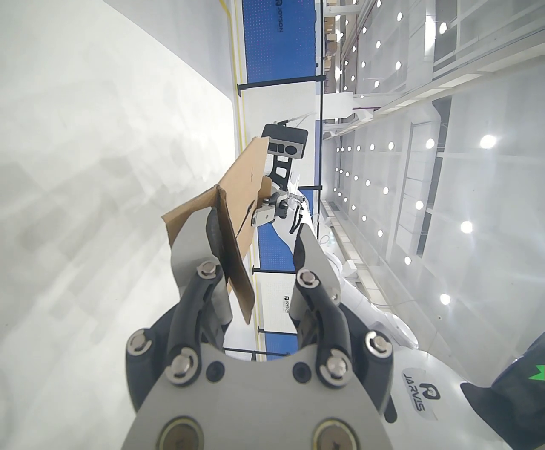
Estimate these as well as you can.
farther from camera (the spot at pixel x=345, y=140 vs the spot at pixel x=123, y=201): the spot at pixel x=345, y=140
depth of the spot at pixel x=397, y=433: 0.30 m
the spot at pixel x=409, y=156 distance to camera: 4.69 m
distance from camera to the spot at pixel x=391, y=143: 5.26 m
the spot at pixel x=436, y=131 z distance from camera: 3.95 m
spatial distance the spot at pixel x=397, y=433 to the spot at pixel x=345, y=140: 7.63 m
